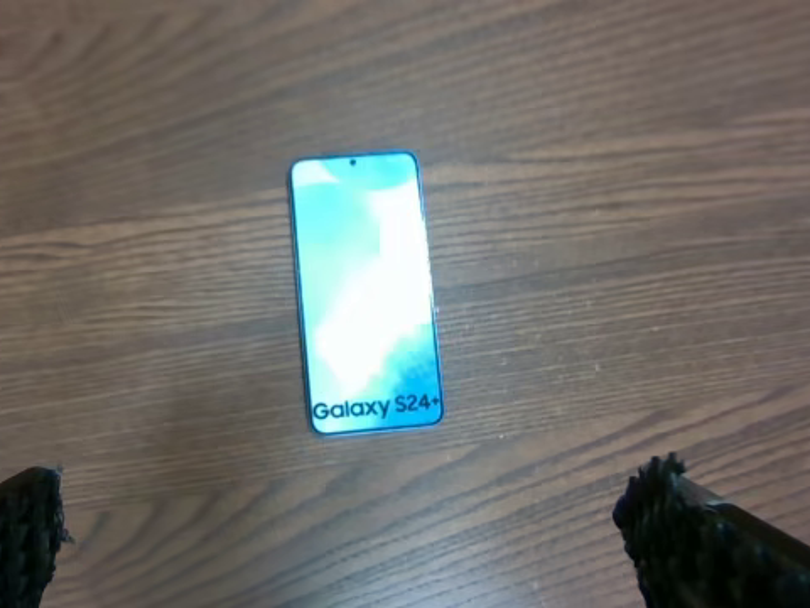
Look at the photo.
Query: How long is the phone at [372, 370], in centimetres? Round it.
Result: 16 cm
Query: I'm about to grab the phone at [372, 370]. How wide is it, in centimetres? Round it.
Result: 8 cm
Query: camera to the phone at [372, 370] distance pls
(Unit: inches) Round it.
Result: 12 in
